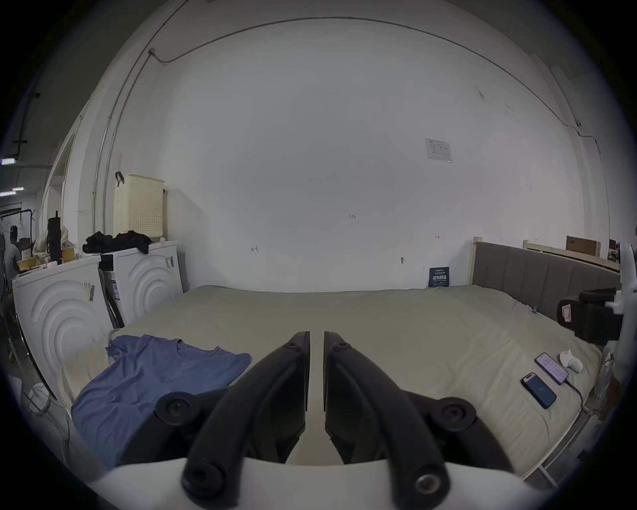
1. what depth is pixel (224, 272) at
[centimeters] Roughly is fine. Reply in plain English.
The depth of pixel (224, 272) is 123 centimeters.
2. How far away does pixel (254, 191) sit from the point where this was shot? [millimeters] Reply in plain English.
The range from the camera to pixel (254, 191) is 1142 millimeters.
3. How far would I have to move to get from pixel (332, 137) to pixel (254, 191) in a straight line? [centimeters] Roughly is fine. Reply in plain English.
Going straight from pixel (332, 137) to pixel (254, 191) covers 62 centimeters.
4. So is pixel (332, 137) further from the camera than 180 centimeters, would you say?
No.
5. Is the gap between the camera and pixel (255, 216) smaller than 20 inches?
No.
